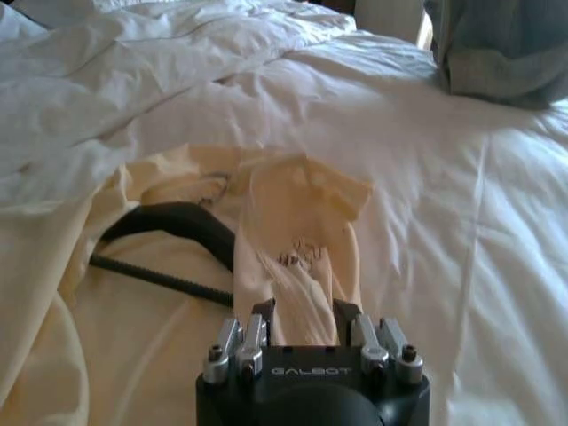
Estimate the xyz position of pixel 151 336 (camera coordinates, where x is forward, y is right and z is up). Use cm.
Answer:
(27.8, -13.3, -8.6)

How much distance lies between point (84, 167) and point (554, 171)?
817mm

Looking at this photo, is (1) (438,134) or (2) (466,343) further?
(1) (438,134)

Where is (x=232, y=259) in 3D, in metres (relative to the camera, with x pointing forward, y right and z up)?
(0.346, -0.067, -0.037)

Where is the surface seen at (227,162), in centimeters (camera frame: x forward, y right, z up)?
(49.4, -10.3, 7.2)

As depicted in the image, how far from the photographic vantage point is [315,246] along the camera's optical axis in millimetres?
365

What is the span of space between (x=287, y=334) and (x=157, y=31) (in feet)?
2.588

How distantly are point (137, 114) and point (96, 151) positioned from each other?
126mm

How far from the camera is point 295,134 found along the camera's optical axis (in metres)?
0.578

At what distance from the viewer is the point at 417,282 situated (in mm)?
345

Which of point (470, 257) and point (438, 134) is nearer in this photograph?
point (470, 257)

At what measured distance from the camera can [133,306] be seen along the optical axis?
30.2 cm

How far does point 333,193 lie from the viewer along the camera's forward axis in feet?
1.273

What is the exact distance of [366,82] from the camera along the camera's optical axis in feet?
2.660

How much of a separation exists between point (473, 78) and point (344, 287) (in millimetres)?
738

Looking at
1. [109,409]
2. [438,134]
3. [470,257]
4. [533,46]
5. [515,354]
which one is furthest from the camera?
[533,46]

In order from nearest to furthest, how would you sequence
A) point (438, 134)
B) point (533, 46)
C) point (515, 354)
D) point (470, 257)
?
point (515, 354), point (470, 257), point (438, 134), point (533, 46)

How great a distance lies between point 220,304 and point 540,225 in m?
0.456

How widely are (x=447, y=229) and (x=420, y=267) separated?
0.083 meters

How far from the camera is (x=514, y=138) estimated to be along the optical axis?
615mm

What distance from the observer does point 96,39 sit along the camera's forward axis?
2.320 feet

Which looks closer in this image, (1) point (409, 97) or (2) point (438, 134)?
(2) point (438, 134)

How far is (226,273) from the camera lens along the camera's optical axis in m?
0.337
